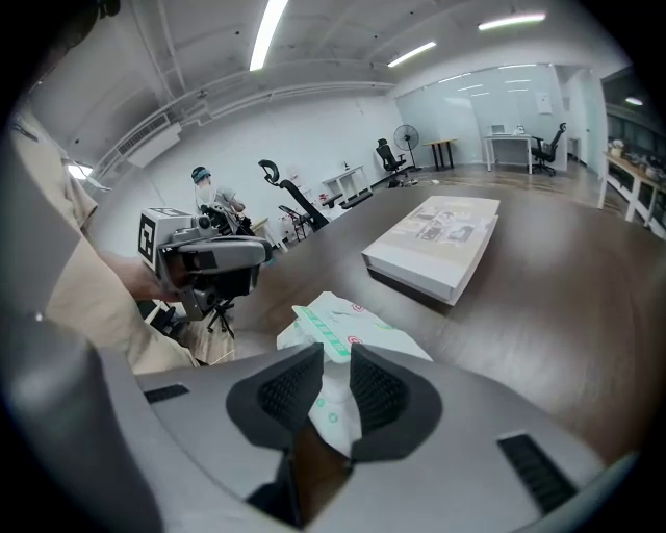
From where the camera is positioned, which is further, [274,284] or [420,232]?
[274,284]

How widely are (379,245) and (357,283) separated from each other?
3.22 inches

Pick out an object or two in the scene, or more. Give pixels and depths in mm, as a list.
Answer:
- book (438, 240): 224 mm
- crumpled pack (335, 331): 161 mm

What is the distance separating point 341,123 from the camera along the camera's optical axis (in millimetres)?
3048

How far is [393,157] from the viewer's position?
359.4cm

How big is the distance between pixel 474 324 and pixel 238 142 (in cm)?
391.5

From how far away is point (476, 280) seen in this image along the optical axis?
0.18m

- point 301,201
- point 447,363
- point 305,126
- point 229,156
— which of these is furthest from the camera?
point 305,126

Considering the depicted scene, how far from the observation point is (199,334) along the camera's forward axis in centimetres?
191.8

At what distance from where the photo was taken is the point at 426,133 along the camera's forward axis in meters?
3.30

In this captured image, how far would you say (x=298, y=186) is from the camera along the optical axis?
303.3 centimetres

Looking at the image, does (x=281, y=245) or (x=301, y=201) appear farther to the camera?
(x=281, y=245)

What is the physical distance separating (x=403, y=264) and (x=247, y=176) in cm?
352.0

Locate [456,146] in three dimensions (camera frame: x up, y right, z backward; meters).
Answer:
(3.191, 3.124, -2.906)

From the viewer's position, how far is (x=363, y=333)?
0.15 meters

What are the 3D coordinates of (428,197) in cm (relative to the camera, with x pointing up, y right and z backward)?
(23.5, 30.3, -45.6)

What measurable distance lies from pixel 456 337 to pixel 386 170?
4834 mm

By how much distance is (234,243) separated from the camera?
0.14m
